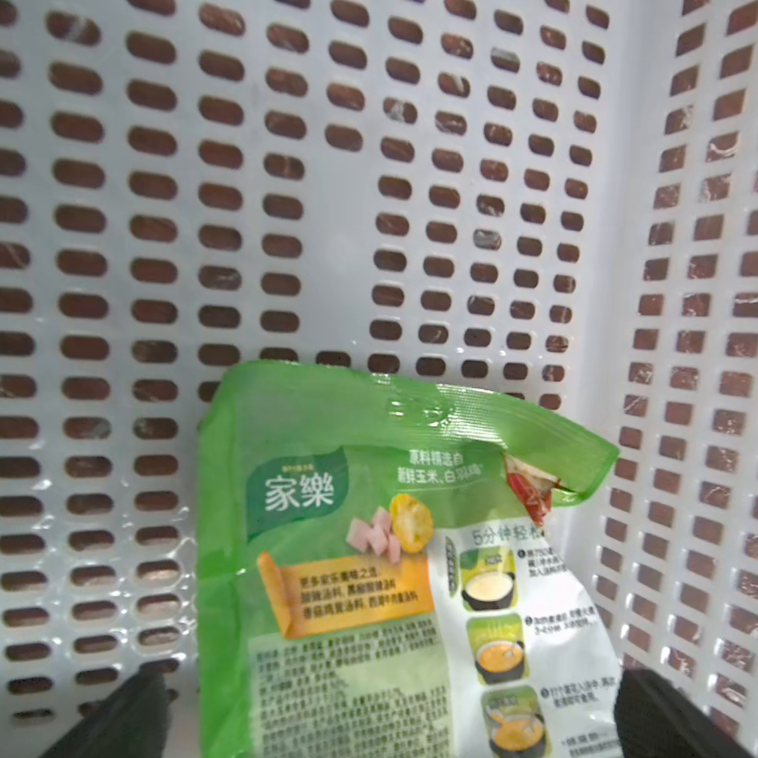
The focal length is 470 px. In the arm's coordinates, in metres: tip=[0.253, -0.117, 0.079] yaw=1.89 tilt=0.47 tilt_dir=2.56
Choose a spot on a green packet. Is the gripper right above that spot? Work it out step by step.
Green packet: pixel (408, 663)
Spot straight below the gripper: (354, 620)
Error right in the image ≈ 0.012 m
Error up in the image ≈ -0.010 m
Image right, in the arm's axes = (cos(yaw), sin(yaw)) = (cos(1.89), sin(1.89)) = (-0.314, 0.949)
Image up, in the arm's axes = (-sin(yaw), cos(yaw)) = (-0.949, -0.314)
Move = error right × image right + error up × image up = 0.012 × (-0.314, 0.949) + (-0.010) × (-0.949, -0.314) = (0.006, 0.015) m
Target = tip + move = (0.253, -0.117) + (0.006, 0.015) = (0.259, -0.102) m
Length of the move = √(0.006² + 0.015²) = 0.016 m
Lined up (within 0.02 m)? 0.016 < 0.02, so yes
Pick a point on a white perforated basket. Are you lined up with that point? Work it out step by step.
White perforated basket: pixel (714, 224)
Spot straight below the gripper: (354, 620)
Error right in the image ≈ 0.111 m
Error up in the image ≈ 0.095 m
Image right, in the arm's axes = (cos(yaw), sin(yaw)) = (cos(1.89), sin(1.89)) = (-0.314, 0.949)
Image up, in the arm's axes = (-sin(yaw), cos(yaw)) = (-0.949, -0.314)
Move = error right × image right + error up × image up = 0.111 × (-0.314, 0.949) + 0.095 × (-0.949, -0.314) = (-0.125, 0.076) m
Target = tip + move = (0.253, -0.117) + (-0.125, 0.076) = (0.128, -0.041) m
Length of the move = √((-0.125)² + 0.076²) = 0.146 m
Lined up (within 0.02 m)? 0.146 ≥ 0.02, so no
